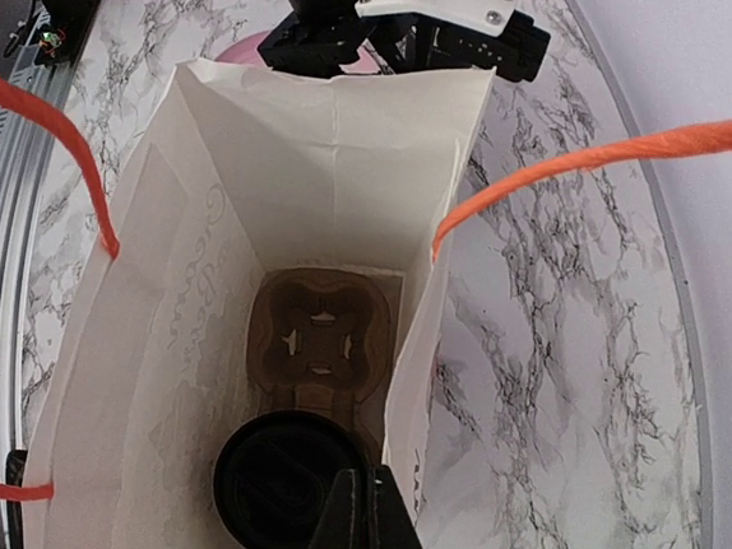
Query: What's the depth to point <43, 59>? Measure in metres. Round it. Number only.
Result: 0.43
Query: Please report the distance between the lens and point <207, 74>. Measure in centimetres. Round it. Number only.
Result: 15
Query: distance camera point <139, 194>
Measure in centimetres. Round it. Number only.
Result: 14
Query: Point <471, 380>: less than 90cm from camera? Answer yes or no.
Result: yes
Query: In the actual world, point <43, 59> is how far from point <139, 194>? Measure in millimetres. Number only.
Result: 529
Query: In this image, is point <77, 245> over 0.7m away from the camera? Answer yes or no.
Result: no
